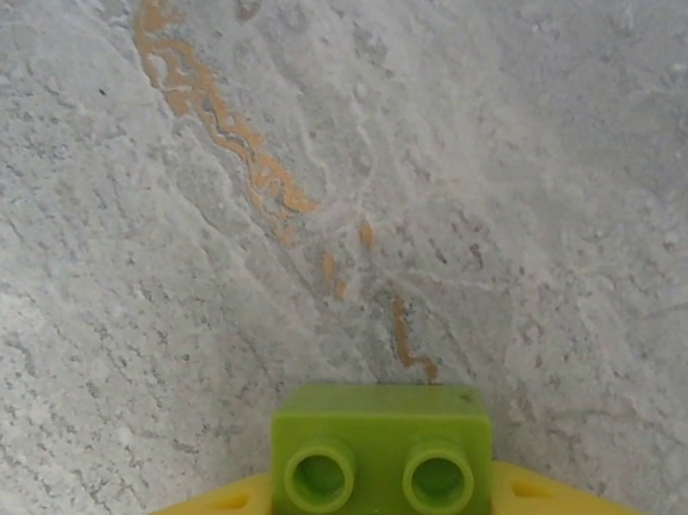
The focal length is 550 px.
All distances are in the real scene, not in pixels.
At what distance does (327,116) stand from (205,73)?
2.4cm

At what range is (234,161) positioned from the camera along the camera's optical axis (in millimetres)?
101

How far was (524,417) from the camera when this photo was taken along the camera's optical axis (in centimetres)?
9.2

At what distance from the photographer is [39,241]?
0.107 meters

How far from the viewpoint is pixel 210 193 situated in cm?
10.2

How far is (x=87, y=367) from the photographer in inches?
4.15

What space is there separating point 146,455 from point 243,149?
6.0cm

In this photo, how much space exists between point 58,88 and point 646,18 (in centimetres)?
10.6

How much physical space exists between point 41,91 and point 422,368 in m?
0.088

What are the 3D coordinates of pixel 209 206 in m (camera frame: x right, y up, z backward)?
(-0.024, 0.009, -0.102)

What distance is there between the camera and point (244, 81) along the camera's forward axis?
10.1 cm

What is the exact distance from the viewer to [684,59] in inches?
3.50

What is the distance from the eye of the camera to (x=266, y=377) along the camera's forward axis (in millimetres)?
100

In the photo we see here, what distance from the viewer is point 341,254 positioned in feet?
0.321

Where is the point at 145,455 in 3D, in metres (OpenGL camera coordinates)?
(-0.038, -0.038, -0.103)

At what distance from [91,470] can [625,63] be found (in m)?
0.122

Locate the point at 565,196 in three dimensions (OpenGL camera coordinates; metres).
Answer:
(0.038, 0.010, -0.092)

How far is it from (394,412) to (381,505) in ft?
0.044
